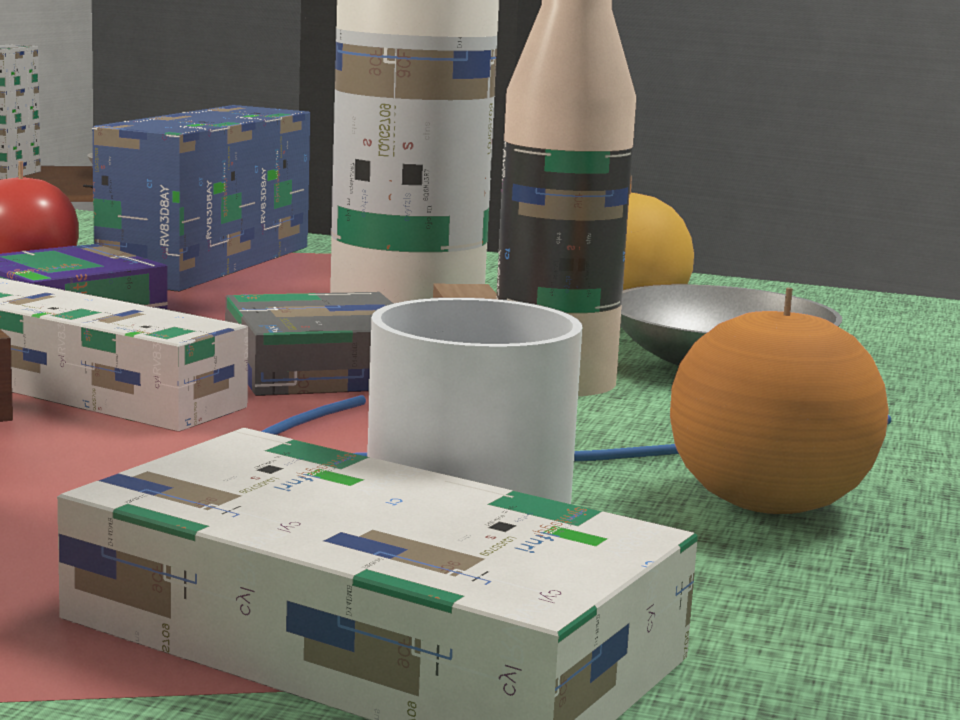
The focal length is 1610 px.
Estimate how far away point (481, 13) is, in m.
0.855
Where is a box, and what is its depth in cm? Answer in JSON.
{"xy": [203, 189], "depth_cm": 94.2}
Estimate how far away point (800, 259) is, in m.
3.241
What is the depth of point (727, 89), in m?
3.249
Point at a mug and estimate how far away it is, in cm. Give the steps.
Location: (477, 391)
Endpoints: (369, 391), (576, 404)
Apparent span = sqrt((576 - 369)^2 + (404 - 391)^2) = 207 px
Actual span ≈ 6.9 cm
Distance = focal length * actual span / apparent span = 1610 * 6.9 / 207 = 53.7 cm
